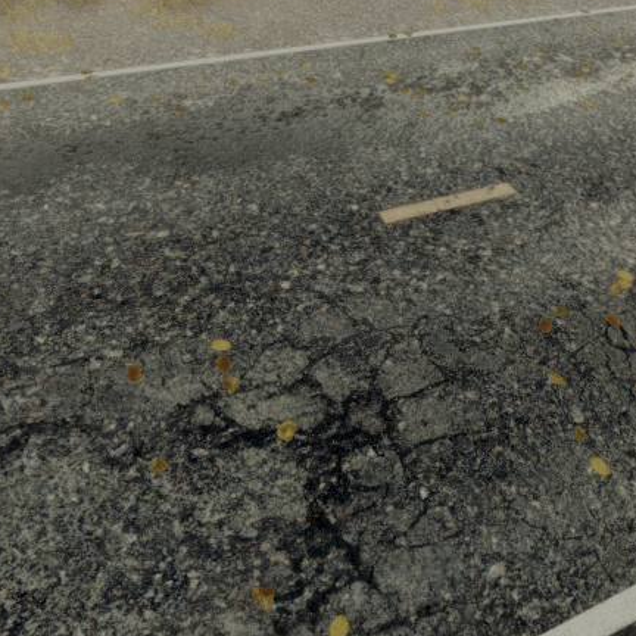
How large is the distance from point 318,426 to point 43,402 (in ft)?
6.34

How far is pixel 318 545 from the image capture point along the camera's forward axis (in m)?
2.81

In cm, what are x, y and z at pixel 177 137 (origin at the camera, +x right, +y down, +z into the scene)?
(-149, -188, 543)

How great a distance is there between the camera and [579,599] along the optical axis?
266 cm

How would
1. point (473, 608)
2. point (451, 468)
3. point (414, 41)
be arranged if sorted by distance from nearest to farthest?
1. point (473, 608)
2. point (451, 468)
3. point (414, 41)

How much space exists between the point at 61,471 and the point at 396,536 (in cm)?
222

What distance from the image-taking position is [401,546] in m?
2.81

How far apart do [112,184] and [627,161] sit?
18.1ft

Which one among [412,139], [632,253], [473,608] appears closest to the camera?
[473,608]

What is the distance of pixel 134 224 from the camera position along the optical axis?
14.8 ft

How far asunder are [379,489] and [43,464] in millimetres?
2210

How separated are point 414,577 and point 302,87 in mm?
5688

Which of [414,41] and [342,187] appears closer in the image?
[342,187]

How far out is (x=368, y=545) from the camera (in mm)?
2815

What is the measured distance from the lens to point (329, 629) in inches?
99.7

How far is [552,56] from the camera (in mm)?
7028

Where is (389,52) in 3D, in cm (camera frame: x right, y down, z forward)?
(101, -360, 699)

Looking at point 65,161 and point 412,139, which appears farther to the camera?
point 412,139

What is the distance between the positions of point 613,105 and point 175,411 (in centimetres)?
646

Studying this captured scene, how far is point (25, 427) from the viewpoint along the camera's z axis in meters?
3.22

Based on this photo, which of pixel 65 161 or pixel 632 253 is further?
pixel 65 161

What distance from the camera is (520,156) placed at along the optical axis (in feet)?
17.7

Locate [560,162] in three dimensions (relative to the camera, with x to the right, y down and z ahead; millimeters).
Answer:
(2690, -1678, 5341)
